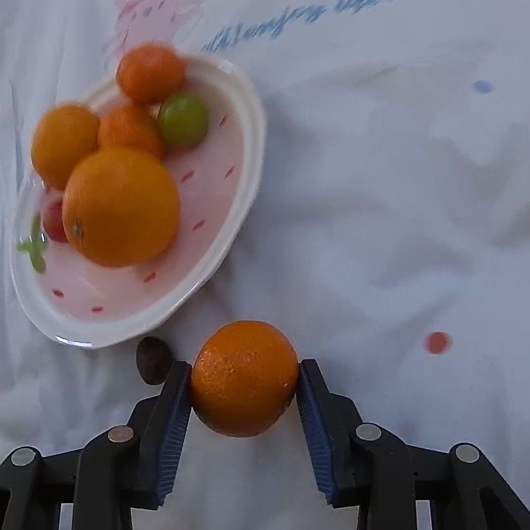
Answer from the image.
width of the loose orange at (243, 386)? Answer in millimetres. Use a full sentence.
A gripper closing on the loose orange at (243, 386) needs an opening of about 36 mm.

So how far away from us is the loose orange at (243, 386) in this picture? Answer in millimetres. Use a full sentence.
The loose orange at (243, 386) has a depth from the camera of 103 mm.

